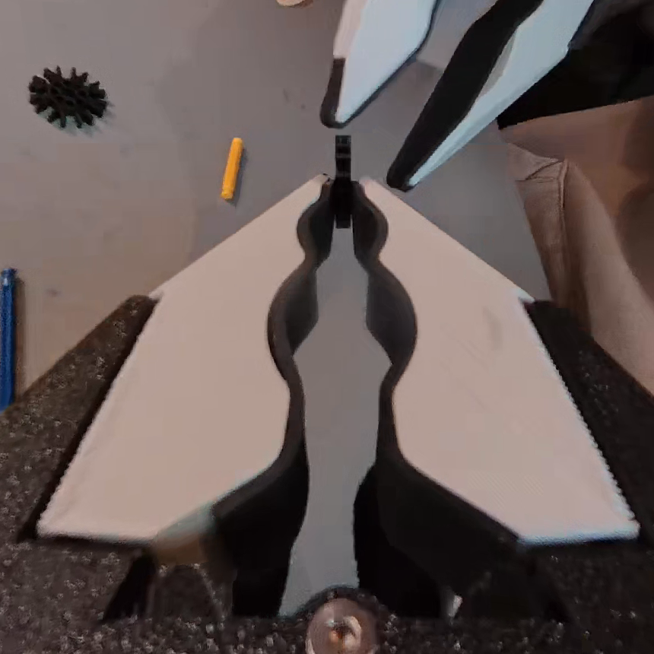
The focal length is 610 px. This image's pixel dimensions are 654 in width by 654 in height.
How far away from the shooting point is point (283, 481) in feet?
0.24

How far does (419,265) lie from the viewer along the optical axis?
4.10 inches

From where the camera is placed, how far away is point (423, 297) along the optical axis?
0.10 meters

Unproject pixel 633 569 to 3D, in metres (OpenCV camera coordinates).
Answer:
(0.031, 0.024, 0.064)

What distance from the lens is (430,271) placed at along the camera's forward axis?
102 millimetres

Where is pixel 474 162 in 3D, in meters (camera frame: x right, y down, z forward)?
(0.069, -0.078, 0.272)

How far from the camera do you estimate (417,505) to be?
7.4 centimetres

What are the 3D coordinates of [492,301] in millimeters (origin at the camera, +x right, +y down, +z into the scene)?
(26, -5, 96)

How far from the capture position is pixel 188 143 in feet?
0.69

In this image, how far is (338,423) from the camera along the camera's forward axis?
19.3 cm

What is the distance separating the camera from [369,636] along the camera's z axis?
0.06 m

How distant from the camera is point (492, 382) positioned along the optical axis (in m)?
0.08
